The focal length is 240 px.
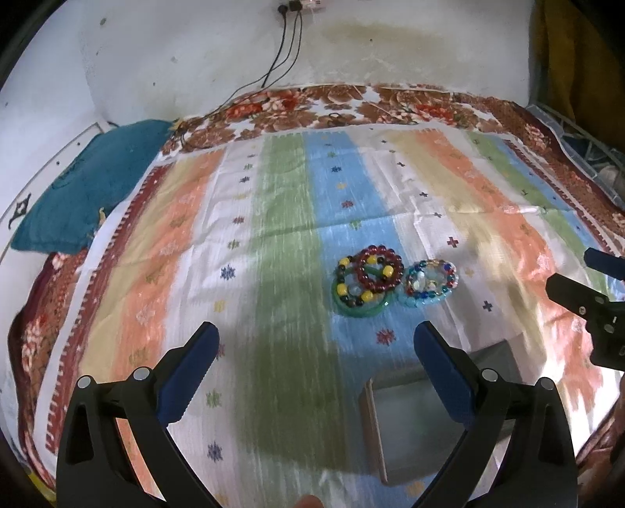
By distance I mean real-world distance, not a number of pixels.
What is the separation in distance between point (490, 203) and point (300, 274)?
386 millimetres

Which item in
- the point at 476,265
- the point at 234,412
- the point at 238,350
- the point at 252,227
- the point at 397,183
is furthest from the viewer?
the point at 397,183

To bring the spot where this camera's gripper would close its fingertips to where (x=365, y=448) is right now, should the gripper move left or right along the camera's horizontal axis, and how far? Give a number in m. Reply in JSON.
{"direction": "right", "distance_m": 0.045}

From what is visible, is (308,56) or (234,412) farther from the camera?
(308,56)

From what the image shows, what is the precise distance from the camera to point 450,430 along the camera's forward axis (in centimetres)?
16.2

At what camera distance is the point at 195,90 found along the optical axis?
26.71 inches

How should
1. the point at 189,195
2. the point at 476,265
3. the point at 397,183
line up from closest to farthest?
the point at 476,265
the point at 397,183
the point at 189,195

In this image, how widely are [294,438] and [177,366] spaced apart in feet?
0.546

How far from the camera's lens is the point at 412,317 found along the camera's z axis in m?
0.255

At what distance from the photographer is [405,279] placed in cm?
28.5

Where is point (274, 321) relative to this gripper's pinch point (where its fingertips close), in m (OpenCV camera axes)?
(-0.047, 0.038, 0.133)

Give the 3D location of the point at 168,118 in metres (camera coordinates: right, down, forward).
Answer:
(-0.620, -0.583, 0.737)

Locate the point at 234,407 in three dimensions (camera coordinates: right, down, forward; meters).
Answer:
(-0.082, 0.149, 0.195)

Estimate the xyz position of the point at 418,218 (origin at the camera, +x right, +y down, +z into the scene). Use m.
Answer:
(0.159, -0.062, 0.349)

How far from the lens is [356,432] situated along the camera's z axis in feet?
0.584

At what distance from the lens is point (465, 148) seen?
0.528 m

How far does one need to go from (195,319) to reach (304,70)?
88.3cm

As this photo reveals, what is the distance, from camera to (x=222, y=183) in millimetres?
465

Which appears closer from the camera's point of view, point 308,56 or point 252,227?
point 252,227

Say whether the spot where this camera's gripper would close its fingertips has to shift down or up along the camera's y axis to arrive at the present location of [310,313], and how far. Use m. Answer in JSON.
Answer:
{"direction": "down", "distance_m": 0.029}

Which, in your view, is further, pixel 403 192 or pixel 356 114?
pixel 356 114

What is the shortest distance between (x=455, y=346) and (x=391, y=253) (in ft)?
0.476

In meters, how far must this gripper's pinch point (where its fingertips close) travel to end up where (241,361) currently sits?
0.147

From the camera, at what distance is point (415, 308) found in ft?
0.861

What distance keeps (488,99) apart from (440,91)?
10.13 inches

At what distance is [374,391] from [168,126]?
100.3 centimetres

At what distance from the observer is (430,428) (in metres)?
0.169
